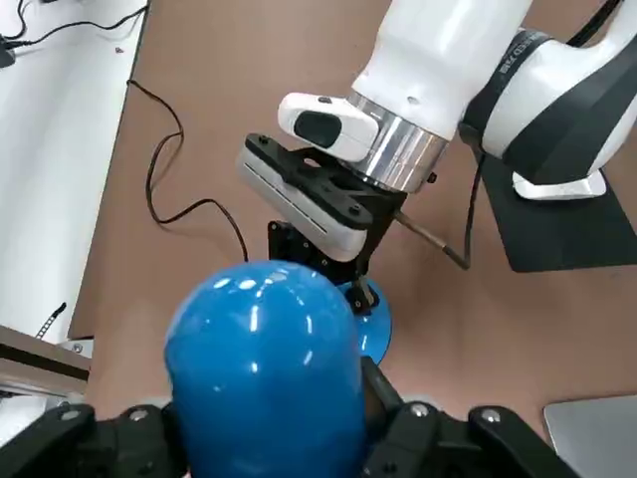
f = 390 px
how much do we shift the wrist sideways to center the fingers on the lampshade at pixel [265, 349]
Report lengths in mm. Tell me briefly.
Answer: From here, 4 mm to the left.
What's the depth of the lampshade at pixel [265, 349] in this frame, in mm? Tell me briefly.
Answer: Roughly 94 mm from the viewpoint.
